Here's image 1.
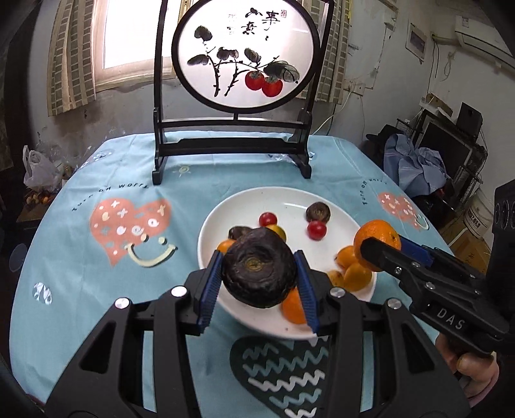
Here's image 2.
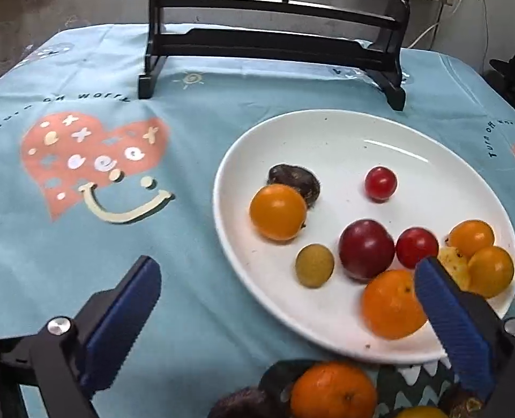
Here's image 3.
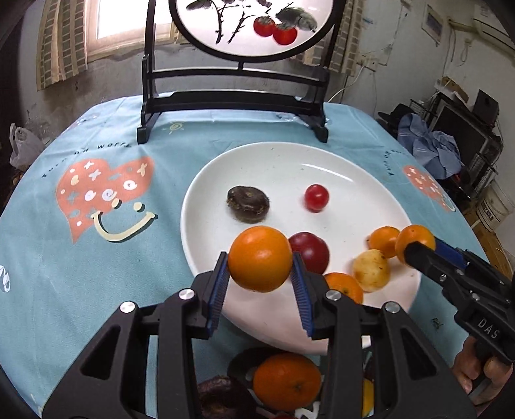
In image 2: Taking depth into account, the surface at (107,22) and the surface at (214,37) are seventy-five centimetres apart.
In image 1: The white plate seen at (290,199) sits thirty-five centimetres from the camera.
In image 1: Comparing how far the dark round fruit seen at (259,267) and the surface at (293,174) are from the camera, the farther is the surface at (293,174).
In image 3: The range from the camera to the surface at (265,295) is fifteen centimetres.
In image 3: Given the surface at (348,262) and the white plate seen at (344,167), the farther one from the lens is the white plate seen at (344,167).
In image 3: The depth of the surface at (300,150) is twenty-seven centimetres.
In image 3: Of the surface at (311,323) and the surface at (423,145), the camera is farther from the surface at (423,145).
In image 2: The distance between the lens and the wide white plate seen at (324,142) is thirty-two centimetres.
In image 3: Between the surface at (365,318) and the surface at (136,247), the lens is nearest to the surface at (365,318).
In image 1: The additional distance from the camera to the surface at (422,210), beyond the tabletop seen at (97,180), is forty-three centimetres.
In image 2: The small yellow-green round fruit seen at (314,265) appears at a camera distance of twenty centimetres.
